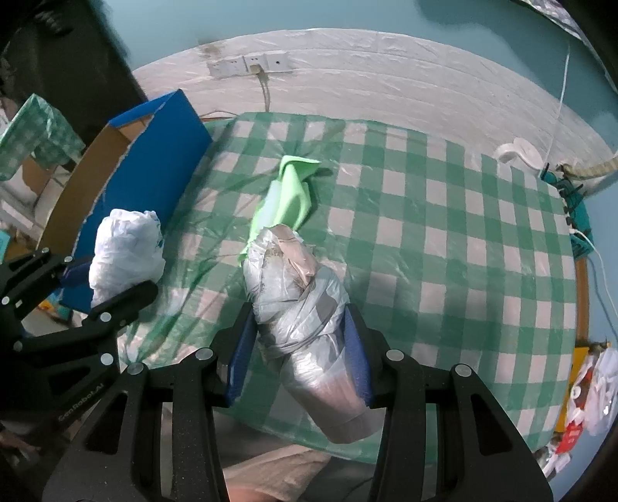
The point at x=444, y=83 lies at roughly four hundred seventy-nine millimetres from the camera.
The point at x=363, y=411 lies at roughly eighty-seven millimetres from the camera.
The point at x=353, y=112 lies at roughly seven hundred thirty millimetres from the camera.
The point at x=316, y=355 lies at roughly ninety-five millimetres from the camera.
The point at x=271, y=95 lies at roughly seven hundred sixty-seven millimetres from the camera.
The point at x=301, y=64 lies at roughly six hundred seven millimetres from the camera.
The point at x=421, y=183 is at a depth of two hundred seventy-four millimetres.
